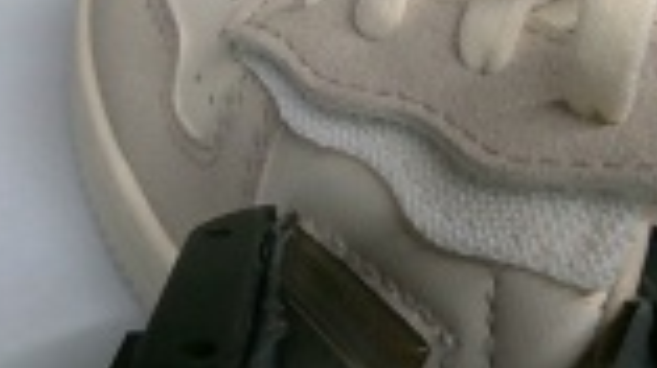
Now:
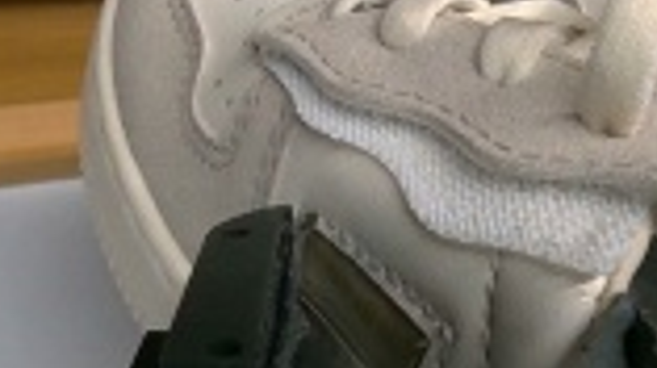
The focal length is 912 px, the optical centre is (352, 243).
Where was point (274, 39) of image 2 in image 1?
moved
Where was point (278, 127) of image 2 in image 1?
moved
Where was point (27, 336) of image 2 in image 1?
out of view
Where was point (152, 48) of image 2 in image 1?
moved
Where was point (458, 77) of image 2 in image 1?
moved
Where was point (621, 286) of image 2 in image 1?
moved
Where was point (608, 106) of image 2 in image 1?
moved
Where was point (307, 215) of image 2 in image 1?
moved
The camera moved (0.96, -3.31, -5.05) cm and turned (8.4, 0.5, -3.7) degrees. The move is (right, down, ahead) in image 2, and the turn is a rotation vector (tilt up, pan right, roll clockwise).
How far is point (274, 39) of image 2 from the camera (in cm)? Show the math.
Match in image 1: it moved, so can't triangulate
Estimated depth ≈ 10.4 cm
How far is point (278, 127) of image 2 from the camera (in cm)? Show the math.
Match in image 1: it moved, so can't triangulate
Estimated depth ≈ 10.3 cm
